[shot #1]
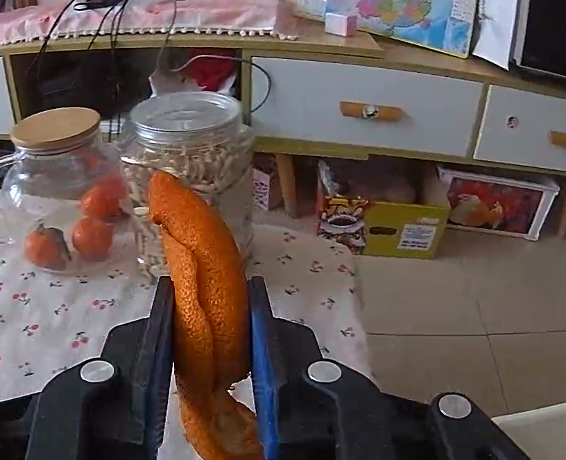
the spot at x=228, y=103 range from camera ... 322 millimeters.
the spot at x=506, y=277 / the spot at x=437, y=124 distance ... 378 millimeters.
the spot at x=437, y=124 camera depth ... 820 millimeters.
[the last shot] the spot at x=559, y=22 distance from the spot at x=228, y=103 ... 723 millimeters.
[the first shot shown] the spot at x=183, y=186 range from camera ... 139 millimeters.
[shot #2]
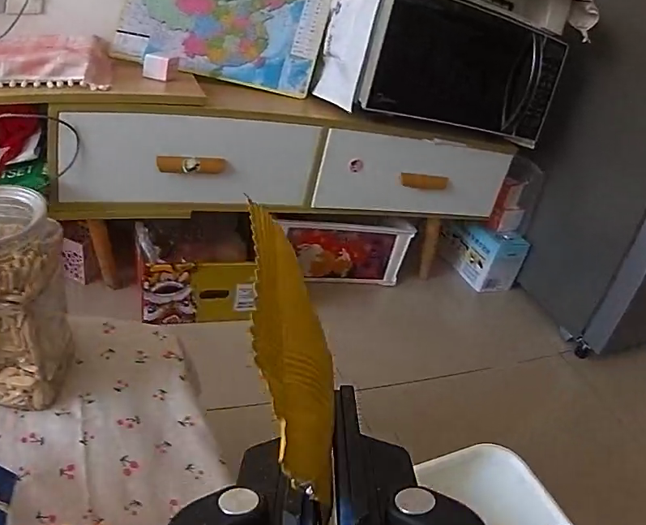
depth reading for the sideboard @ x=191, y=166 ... 846 millimeters.
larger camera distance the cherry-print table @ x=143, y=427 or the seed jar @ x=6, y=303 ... The cherry-print table.
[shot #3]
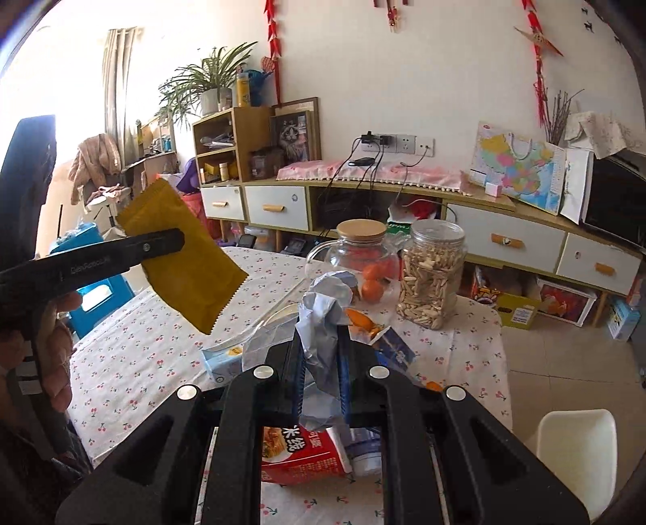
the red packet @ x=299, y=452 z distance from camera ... 169 millimeters.
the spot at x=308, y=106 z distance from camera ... 1097 millimeters.
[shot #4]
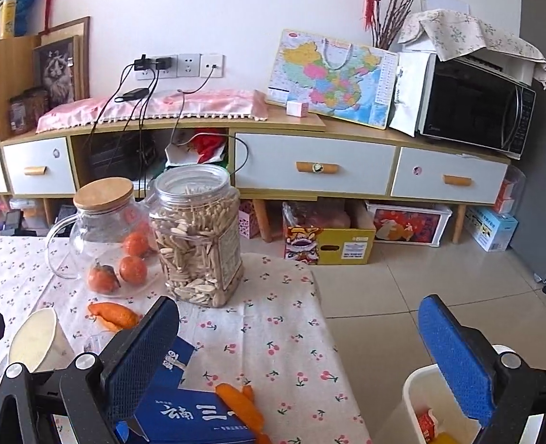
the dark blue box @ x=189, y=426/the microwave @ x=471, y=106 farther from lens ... The microwave.
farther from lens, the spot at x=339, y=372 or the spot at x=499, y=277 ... The spot at x=499, y=277.
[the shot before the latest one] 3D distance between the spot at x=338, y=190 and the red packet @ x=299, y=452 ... 979 millimeters.
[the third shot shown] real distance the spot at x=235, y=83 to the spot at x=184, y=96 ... 413 millimeters.
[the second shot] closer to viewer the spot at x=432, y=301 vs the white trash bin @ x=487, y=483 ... The white trash bin @ x=487, y=483.
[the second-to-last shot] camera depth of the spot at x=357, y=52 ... 849 millimeters.
